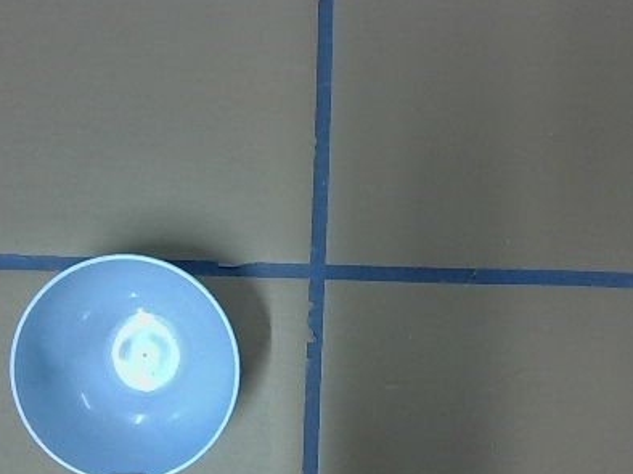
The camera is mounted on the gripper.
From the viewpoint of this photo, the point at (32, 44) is 48.3 cm away.
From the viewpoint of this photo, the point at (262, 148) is 48.5 cm away.
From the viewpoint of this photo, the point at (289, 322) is 48.8 cm away.
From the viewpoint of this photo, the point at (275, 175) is 48.5 cm away.
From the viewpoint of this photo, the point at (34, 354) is 44.9 cm away.
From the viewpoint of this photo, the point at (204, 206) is 48.7 cm away.
